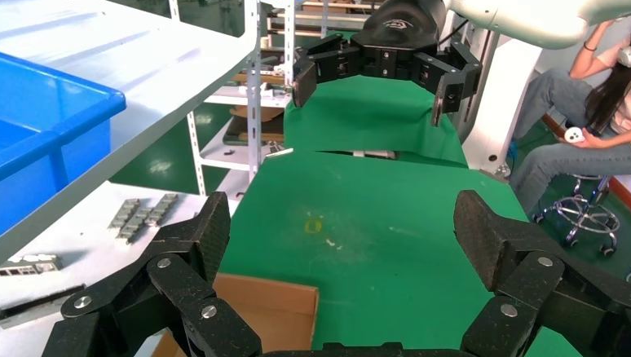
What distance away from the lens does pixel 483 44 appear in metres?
1.719

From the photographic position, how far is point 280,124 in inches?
79.66

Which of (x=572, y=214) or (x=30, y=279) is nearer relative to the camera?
(x=30, y=279)

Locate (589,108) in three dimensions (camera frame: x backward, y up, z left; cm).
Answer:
(-168.1, 33.5, -131.1)

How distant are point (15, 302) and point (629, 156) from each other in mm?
2023

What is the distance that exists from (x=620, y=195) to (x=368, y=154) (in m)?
2.078

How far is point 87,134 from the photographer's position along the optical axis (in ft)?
1.021

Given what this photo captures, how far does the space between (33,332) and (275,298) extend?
432 millimetres

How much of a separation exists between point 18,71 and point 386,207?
64.5 cm

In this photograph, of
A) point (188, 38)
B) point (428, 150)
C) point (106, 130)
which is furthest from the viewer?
point (428, 150)

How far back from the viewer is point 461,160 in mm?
1354

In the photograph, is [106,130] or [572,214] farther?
[572,214]

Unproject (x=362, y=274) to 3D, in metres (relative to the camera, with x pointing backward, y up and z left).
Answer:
(-0.612, -0.166, -0.081)

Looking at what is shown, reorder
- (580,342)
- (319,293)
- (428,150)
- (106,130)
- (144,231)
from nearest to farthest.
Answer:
(580,342) < (106,130) < (319,293) < (144,231) < (428,150)

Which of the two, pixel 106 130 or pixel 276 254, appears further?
pixel 276 254

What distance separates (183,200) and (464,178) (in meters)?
0.725

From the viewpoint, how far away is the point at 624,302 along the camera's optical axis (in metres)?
0.090

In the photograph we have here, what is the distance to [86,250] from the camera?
2.442 feet

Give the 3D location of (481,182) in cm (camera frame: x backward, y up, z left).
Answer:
(-88.8, -0.9, -41.7)

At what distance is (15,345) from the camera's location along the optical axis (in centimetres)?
57.8

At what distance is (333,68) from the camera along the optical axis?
1.062 ft

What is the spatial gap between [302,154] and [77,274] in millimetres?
566

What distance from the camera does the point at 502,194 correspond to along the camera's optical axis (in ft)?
2.770
